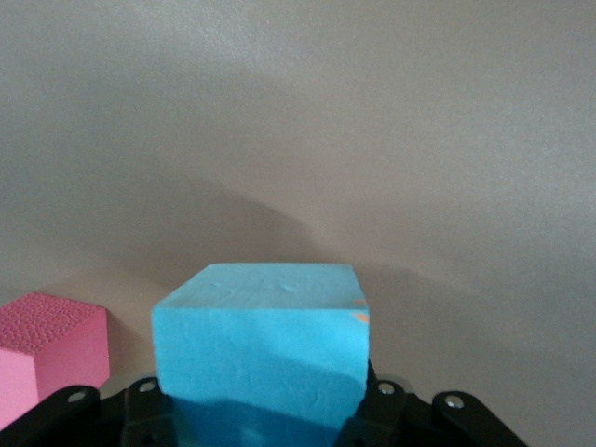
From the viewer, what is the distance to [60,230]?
24.0 centimetres

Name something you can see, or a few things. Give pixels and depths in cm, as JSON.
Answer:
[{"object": "deep pink block", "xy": [47, 349], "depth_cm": 20.8}, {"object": "sky blue block", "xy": [262, 345], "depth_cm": 9.4}]

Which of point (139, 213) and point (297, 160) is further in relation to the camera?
point (139, 213)

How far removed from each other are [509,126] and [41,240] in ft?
0.969

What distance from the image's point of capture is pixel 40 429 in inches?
3.58

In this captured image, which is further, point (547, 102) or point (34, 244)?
point (34, 244)

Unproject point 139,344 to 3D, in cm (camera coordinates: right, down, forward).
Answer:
(-11.5, 8.3, 25.4)

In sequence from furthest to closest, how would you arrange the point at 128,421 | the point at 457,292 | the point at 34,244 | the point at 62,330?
the point at 34,244
the point at 62,330
the point at 457,292
the point at 128,421

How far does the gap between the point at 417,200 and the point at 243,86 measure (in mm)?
112

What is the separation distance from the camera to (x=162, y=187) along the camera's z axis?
218mm

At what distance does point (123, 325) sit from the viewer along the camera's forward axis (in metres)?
0.252

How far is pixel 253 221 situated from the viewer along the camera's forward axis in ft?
0.701

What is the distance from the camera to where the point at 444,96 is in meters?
0.179

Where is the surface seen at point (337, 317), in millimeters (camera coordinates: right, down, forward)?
(9, 23, 92)

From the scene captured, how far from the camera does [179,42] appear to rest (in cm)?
19.4

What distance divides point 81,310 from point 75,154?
0.105 meters

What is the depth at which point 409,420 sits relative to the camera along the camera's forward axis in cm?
10.5
